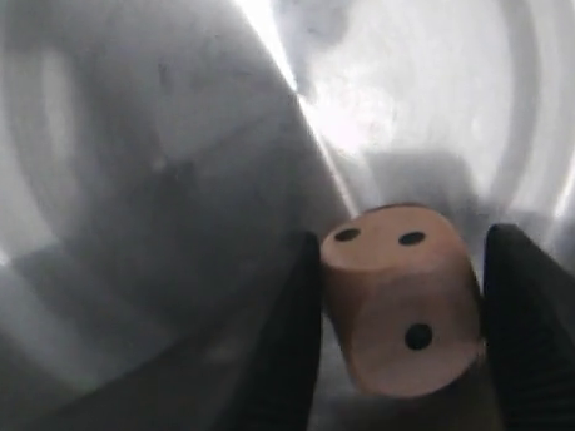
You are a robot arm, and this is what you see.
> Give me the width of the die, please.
roughly 2.8 cm
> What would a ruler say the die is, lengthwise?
Approximately 4.0 cm.
